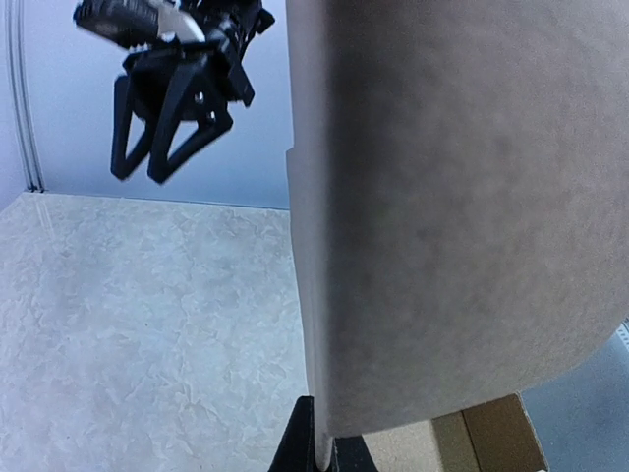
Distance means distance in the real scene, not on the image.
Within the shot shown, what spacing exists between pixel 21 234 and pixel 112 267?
232 mm

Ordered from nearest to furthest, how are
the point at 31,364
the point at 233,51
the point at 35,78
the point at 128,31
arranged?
the point at 128,31, the point at 233,51, the point at 31,364, the point at 35,78

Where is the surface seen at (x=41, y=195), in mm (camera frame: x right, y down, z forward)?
(-574, -87, 567)

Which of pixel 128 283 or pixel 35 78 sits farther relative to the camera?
pixel 35 78

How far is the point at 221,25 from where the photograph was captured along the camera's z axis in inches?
8.85

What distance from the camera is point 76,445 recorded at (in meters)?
0.238

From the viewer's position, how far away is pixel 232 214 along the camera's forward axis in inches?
23.80

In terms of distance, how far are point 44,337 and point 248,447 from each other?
0.283 meters

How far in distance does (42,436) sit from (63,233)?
1.186 feet

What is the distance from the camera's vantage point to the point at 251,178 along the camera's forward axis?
67.9cm

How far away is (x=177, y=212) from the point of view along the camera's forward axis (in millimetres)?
586

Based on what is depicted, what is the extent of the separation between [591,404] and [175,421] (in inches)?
20.93

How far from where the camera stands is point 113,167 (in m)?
0.223

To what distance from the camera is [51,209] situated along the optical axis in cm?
53.1

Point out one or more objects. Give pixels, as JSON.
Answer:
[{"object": "box", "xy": [462, 217]}]

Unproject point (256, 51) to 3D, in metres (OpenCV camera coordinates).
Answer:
(-0.104, -0.322, 0.541)

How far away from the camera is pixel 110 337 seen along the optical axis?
0.352 meters

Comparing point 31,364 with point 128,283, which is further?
point 128,283
